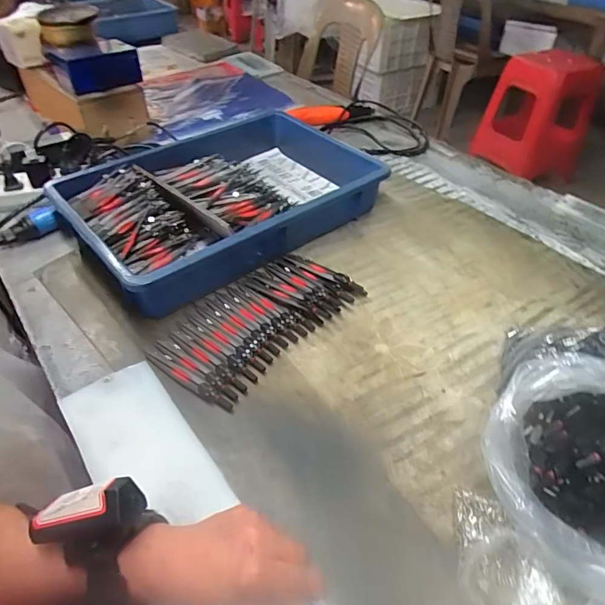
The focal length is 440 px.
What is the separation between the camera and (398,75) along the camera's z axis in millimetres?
2201

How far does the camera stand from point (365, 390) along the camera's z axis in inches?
18.75

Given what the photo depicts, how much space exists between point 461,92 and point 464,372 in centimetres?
203.1

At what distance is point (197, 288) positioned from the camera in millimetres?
575

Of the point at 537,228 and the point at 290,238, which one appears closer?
the point at 290,238

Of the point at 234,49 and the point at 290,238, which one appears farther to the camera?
the point at 234,49

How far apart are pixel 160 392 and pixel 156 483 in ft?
0.309

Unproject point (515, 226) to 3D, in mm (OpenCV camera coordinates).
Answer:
(335, -119, 695)

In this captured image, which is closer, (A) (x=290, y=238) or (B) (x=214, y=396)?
(B) (x=214, y=396)

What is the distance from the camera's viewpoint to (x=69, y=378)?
48.2 centimetres

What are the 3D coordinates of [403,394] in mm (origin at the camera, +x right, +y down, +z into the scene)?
(108, 98, 472)

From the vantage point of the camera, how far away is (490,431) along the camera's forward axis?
0.365 meters

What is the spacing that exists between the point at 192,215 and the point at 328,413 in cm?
36.4

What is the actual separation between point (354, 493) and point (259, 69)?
1111 millimetres

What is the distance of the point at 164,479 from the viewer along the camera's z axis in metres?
0.401

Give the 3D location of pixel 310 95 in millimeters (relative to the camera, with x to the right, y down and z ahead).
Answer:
(20, -497, 1064)

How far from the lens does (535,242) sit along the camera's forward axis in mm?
657

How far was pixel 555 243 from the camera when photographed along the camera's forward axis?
661 millimetres

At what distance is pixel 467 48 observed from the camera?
2.048m

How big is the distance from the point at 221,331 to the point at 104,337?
0.137 meters

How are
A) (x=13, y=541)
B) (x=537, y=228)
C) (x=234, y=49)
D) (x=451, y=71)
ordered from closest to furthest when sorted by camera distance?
(x=13, y=541), (x=537, y=228), (x=234, y=49), (x=451, y=71)

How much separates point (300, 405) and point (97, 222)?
0.379 metres

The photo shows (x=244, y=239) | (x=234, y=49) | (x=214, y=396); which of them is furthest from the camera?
(x=234, y=49)
